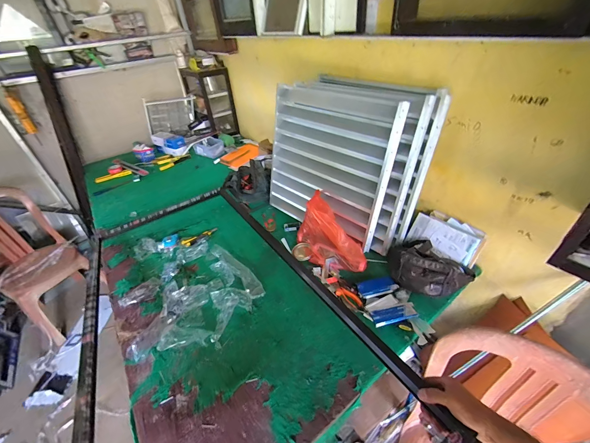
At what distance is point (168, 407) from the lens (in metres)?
0.708

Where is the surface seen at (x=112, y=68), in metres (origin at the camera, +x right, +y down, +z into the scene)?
(-1.356, -1.138, 1.919)

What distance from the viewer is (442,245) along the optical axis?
103.7 centimetres

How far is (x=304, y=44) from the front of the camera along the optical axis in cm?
124.4

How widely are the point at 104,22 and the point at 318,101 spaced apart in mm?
1770

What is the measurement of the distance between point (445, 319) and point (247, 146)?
1.806m

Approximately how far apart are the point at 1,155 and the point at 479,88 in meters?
2.794

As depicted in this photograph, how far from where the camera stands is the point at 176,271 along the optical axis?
1087mm

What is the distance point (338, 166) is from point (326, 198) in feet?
0.473

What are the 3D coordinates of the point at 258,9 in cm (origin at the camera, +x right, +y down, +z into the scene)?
(-18.7, -107.9, 131.4)

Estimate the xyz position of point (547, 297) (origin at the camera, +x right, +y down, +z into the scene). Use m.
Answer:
(0.884, 0.264, 0.901)

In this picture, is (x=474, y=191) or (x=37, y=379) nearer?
(x=474, y=191)

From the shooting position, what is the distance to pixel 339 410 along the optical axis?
682 millimetres

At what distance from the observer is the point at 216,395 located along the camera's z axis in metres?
0.729

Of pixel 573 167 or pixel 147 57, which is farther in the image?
pixel 147 57

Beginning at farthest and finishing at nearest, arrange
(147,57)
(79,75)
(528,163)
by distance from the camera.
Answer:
(147,57)
(79,75)
(528,163)

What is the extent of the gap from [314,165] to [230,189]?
546mm

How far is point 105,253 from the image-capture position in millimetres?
1276

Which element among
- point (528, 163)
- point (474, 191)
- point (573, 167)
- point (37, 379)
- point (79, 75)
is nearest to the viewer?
point (573, 167)

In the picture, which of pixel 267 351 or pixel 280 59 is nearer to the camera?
pixel 267 351

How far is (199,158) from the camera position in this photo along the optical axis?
1.930 meters

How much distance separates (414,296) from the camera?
0.967 metres

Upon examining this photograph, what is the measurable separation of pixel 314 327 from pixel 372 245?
43.4cm
